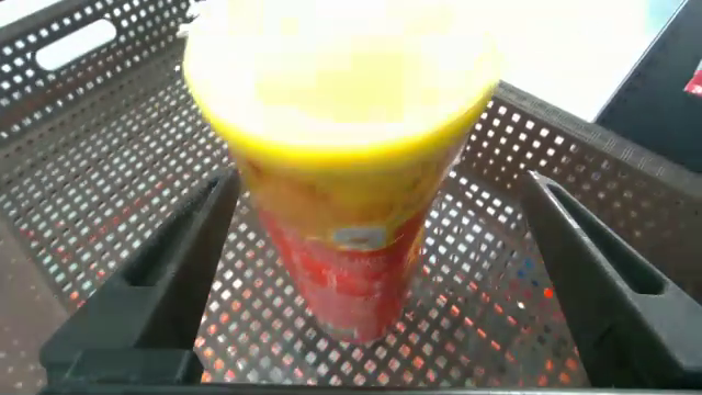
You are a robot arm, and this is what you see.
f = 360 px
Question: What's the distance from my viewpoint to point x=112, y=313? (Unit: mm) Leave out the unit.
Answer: 71

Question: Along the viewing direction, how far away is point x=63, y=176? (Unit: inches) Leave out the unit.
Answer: 12.1

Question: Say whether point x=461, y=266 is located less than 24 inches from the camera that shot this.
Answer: Yes

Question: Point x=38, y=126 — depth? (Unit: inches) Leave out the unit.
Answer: 12.9

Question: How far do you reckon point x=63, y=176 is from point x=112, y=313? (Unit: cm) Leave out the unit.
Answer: 31.5

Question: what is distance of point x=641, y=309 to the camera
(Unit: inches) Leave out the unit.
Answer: 2.9

